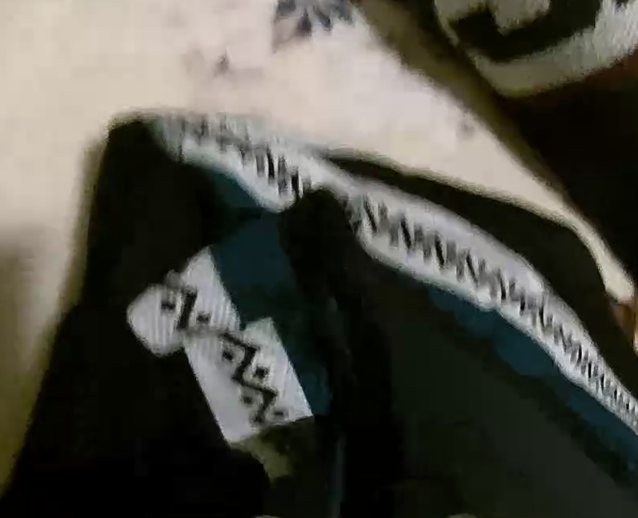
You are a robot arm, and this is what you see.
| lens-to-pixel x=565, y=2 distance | 14 centimeters |
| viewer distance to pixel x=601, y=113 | 17 centimeters |
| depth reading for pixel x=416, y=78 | 19 centimeters |
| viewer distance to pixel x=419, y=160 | 18 centimeters |
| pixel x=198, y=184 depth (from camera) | 13 centimeters |
